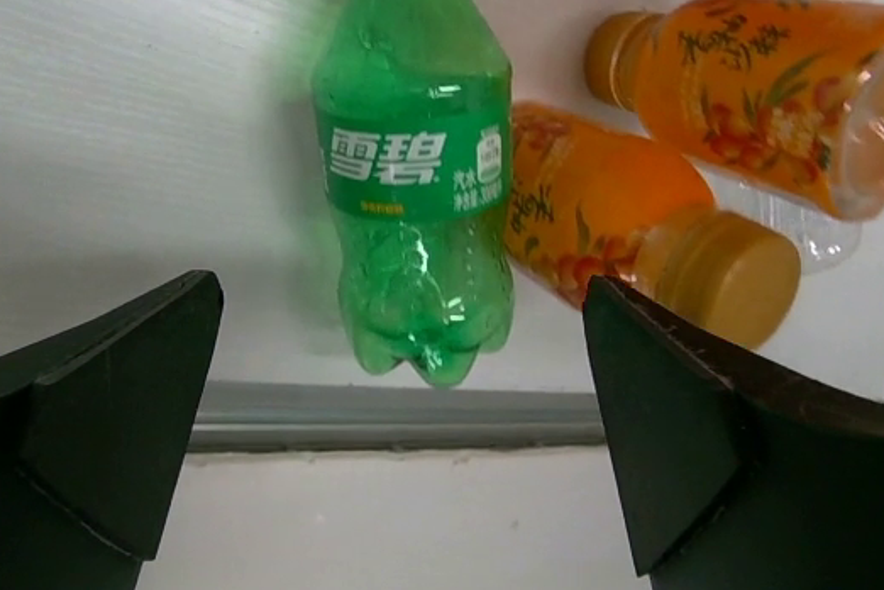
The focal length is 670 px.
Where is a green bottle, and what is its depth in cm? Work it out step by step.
Position in the image: (410, 89)
Opposite edges: (319, 127), (509, 125)
Apparent size = √((509 - 319)² + (127 - 125)²) = 190 px
True size ≈ 5.6 cm
Depth = focal length · true size / apparent size = 670 · 5.6 / 190 = 19.7 cm
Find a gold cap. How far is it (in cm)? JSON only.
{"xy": [730, 278], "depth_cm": 17.4}
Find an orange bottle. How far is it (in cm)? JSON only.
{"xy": [825, 100], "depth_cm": 17.7}
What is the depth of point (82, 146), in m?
0.20
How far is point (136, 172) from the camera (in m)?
0.21
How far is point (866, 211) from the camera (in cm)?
19.6
